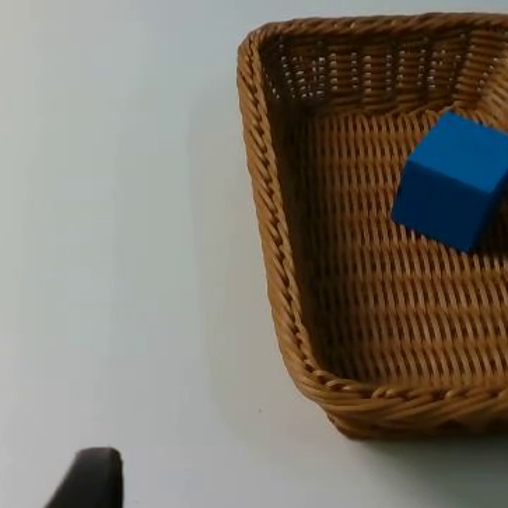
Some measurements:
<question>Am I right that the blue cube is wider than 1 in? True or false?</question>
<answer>True</answer>
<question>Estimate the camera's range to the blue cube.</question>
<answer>Roughly 18.6 in</answer>
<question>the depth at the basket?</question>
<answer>Roughly 17.3 in</answer>
